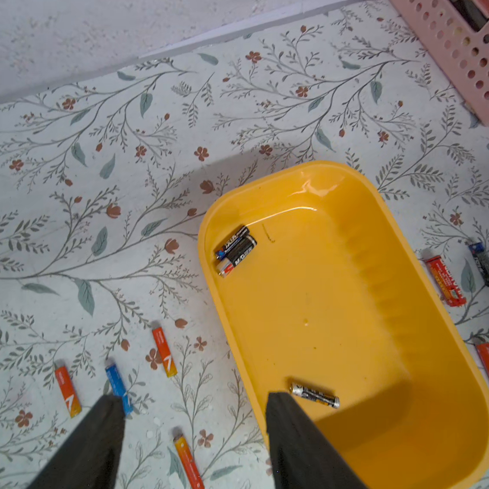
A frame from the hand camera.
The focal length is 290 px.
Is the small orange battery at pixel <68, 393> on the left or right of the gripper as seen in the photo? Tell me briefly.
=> Left, judging by the image.
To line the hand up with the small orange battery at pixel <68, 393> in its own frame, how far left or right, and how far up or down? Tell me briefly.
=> Move the gripper 12.1 centimeters left and 14.1 centimeters down.
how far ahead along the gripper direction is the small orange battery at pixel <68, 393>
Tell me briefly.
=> Approx. 11.4 centimeters.
